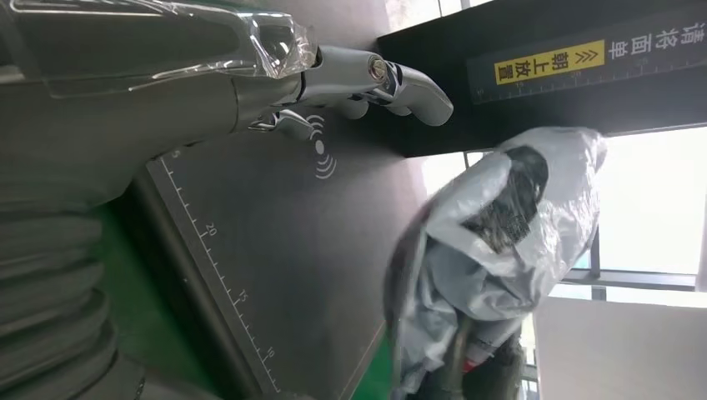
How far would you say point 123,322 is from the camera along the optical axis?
0.495 feet

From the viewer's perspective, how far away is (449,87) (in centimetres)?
29.2

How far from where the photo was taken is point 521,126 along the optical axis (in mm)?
279

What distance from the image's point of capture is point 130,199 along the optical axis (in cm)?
14.4

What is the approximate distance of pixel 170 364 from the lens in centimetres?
16.6
